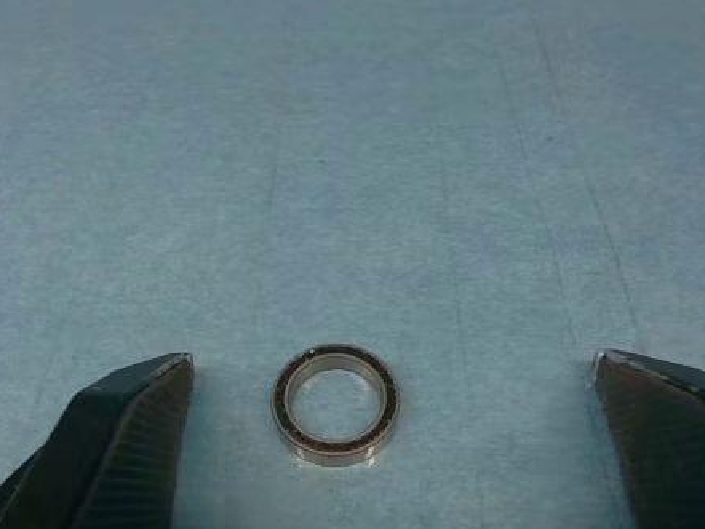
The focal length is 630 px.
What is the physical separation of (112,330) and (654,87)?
14.3 cm

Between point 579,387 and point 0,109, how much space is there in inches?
6.08

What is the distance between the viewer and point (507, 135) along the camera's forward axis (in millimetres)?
153

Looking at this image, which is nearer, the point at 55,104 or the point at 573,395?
the point at 573,395

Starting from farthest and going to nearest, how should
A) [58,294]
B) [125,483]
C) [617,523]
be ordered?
[58,294]
[617,523]
[125,483]

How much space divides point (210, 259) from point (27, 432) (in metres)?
0.05

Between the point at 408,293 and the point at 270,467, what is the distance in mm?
42

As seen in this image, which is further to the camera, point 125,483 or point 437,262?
point 437,262

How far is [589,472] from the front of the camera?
97 mm

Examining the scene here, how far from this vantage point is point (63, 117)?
0.16 metres

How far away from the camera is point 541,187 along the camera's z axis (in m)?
0.14

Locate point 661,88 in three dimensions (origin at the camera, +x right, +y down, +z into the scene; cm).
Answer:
(7.8, -4.4, 16.5)

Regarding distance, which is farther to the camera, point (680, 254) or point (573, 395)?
point (680, 254)

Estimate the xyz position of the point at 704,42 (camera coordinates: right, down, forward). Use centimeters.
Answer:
(9.6, -6.1, 18.0)

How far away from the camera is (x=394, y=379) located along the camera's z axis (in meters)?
0.10

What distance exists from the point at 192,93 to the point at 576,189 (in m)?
0.10

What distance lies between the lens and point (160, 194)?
140 millimetres

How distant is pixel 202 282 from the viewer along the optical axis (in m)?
0.12

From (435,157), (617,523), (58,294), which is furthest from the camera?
(435,157)

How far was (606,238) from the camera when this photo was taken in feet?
0.43

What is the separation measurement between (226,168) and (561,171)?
7.5cm

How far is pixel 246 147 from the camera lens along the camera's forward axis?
150mm

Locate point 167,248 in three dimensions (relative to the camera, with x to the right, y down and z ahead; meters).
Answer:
(-0.038, -0.003, 0.129)
